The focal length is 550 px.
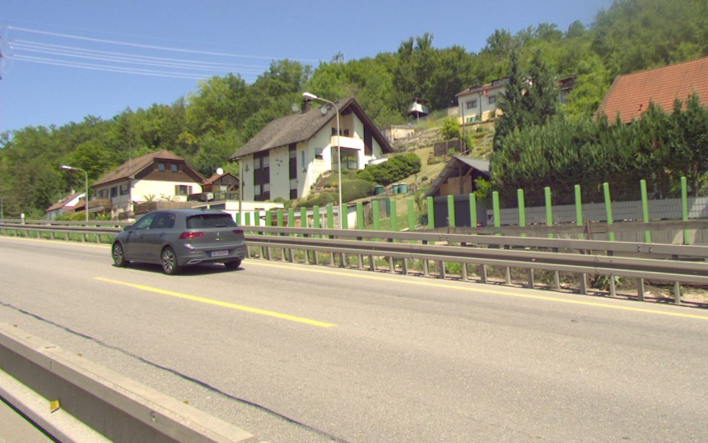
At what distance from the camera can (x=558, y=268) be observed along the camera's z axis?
9.37 m

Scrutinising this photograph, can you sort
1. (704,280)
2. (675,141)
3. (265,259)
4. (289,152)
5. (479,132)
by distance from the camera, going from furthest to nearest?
(479,132) > (289,152) > (675,141) > (265,259) > (704,280)

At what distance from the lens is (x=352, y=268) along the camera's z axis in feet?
44.6

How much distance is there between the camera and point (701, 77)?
2842cm

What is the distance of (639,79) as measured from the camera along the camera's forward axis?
106 feet

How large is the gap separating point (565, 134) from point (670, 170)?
13.2ft

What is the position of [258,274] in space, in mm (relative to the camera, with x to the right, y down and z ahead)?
(-2132, 1161, 12655)

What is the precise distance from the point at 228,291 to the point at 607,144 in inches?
525

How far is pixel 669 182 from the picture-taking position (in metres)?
17.0

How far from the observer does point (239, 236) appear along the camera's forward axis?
37.9 feet

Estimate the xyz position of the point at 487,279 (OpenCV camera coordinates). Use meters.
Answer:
(2.90, 1.22, 11.82)

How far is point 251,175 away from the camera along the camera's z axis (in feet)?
200

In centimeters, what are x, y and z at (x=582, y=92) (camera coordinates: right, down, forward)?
(2351, -1286, 5466)

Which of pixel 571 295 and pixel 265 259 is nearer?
pixel 571 295

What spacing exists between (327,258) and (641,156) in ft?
34.0

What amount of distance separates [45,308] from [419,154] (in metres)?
61.4

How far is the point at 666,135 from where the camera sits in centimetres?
1620

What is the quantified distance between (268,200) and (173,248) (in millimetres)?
46547

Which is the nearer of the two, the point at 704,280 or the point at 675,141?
the point at 704,280

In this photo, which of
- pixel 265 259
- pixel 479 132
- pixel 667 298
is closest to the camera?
pixel 667 298

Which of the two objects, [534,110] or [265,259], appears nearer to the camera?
[265,259]

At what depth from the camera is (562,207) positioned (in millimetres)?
19455

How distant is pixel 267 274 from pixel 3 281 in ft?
18.5
